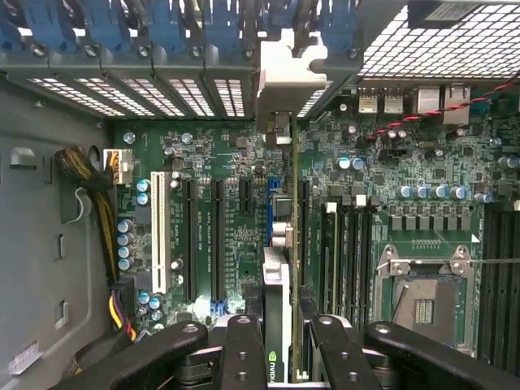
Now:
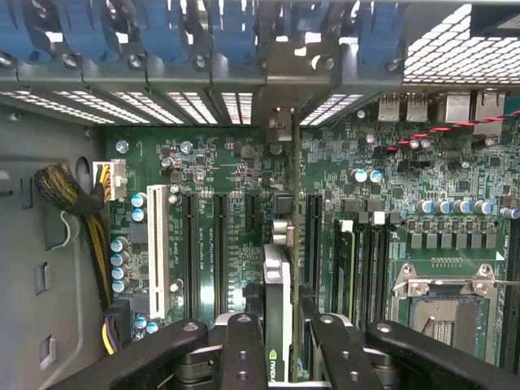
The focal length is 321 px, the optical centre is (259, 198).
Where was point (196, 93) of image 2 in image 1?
[193, 81]
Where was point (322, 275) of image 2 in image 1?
[311, 256]
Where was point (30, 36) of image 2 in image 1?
[61, 30]
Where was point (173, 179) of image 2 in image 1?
[174, 167]
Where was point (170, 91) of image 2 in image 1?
[171, 78]
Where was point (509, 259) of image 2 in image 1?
[484, 241]
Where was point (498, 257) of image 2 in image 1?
[473, 240]
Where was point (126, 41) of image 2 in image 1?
[136, 35]
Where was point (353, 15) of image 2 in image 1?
[318, 13]
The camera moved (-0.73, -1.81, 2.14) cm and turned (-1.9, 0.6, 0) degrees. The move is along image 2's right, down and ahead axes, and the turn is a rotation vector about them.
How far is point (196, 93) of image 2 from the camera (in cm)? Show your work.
Same point in image 1: (193, 81)
Lens distortion: small
With the camera's turn undone = (193, 81) rotated by (1.9, -0.6, 0) degrees = (189, 69)
Disparity in y = 69 − 93 = -24 px
Pixels from centre = 69 − 198 = -129 px
Depth = (focal length × move down − pixels from centre × move ahead) ÷ disparity = (321 × (-1.81) − (-129) × 2.14) ÷ (-24) = (-581.01 − (-276.06)) ÷ (-24) = -304.95 ÷ (-24) = 12.7 cm
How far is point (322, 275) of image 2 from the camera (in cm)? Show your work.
Same point in image 1: (311, 256)
Lens distortion: small
With the camera's turn undone = (311, 256) rotated by (1.9, -0.6, 0) degrees = (307, 245)
Disparity in y = 245 − 275 = -30 px
Pixels from centre = 245 − 198 = 47 px
Depth = (focal length × move down − pixels from centre × move ahead) ÷ disparity = (321 × (-1.81) − 47 × 2.14) ÷ (-30) = (-581.01 − 100.58) ÷ (-30) = -681.59 ÷ (-30) = 22.7 cm
